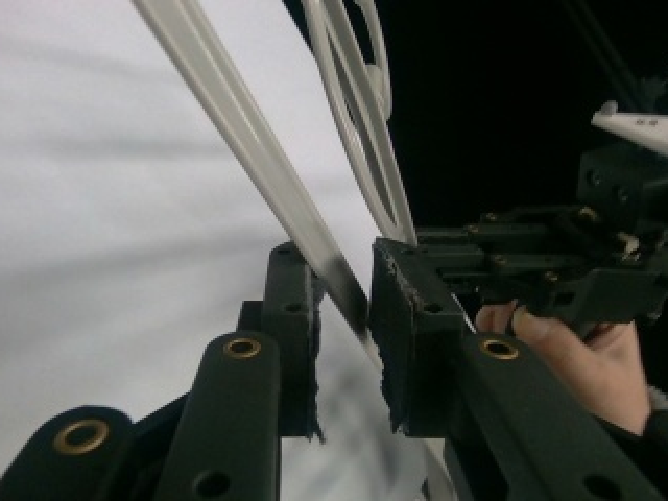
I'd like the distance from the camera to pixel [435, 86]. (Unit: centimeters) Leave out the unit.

124.5

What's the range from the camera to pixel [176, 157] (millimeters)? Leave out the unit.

276

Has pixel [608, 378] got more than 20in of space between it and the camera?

No.

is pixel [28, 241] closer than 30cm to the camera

Yes.

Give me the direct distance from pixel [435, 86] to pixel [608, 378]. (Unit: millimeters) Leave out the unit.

1137

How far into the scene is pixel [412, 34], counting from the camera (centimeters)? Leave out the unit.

124.3

